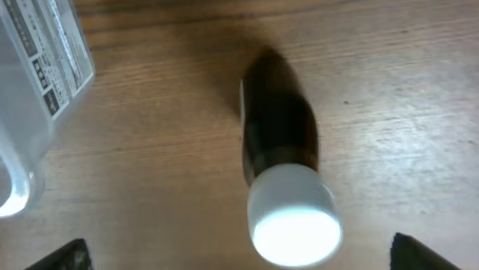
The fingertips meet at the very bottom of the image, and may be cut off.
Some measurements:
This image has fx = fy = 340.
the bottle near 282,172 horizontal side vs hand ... right
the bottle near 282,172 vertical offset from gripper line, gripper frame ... 10 millimetres up
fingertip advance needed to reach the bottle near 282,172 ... 30 millimetres
